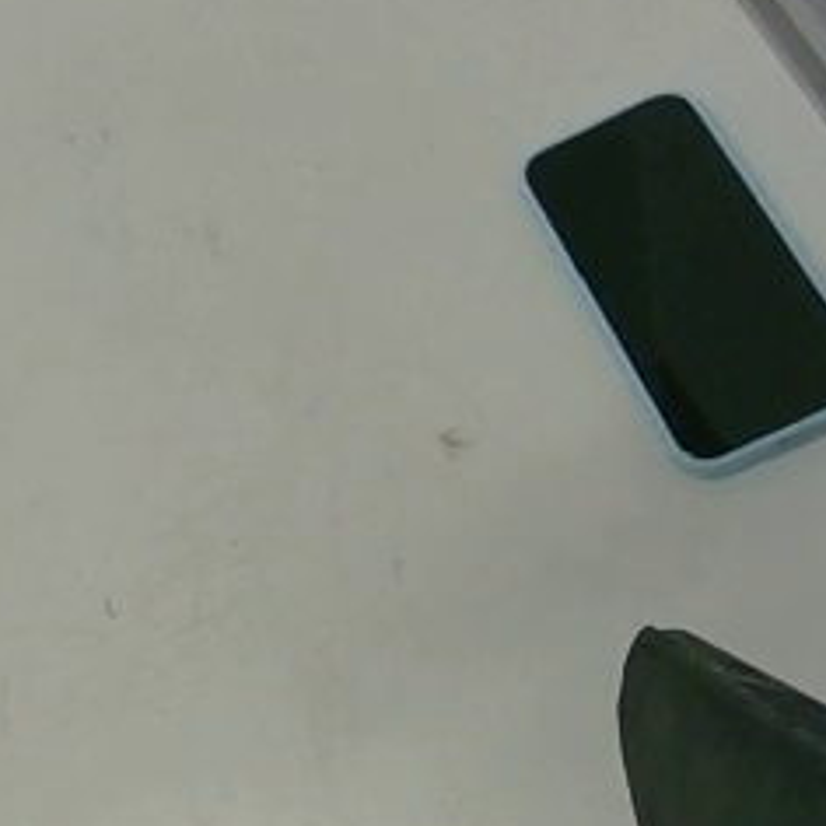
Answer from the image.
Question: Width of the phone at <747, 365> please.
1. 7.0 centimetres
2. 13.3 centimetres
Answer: 1

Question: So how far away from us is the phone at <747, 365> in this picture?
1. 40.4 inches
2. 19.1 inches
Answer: 2

